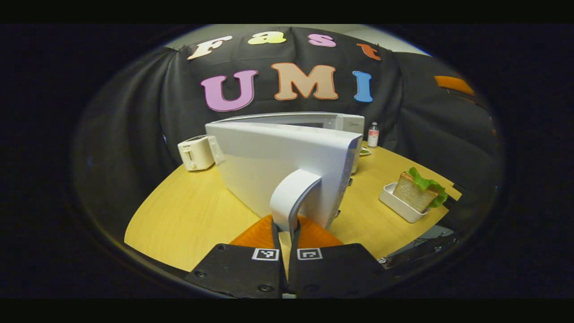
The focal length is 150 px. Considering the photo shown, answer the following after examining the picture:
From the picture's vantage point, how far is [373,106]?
2.331 feet

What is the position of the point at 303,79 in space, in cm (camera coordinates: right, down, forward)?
(8.5, -51.6, 62.6)

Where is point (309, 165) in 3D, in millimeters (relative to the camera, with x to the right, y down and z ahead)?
(17, 1, 112)

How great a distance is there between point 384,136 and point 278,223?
3.497ft

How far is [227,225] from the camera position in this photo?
0.255 meters

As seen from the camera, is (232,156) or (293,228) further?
(232,156)

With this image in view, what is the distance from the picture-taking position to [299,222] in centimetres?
12.2

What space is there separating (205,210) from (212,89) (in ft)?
2.222

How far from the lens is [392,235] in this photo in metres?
0.192

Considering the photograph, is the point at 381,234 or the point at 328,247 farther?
the point at 381,234

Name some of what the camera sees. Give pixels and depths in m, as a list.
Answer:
- white curved plastic door handle [293, 193]: 0.104 m

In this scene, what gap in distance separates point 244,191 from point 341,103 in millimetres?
754

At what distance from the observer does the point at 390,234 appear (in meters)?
0.194

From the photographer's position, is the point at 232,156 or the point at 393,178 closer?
the point at 232,156

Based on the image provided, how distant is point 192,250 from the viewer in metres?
0.177

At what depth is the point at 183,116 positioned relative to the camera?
1.969ft

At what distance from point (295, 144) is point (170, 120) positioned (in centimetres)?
87.3

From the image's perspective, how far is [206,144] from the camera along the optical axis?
0.533m
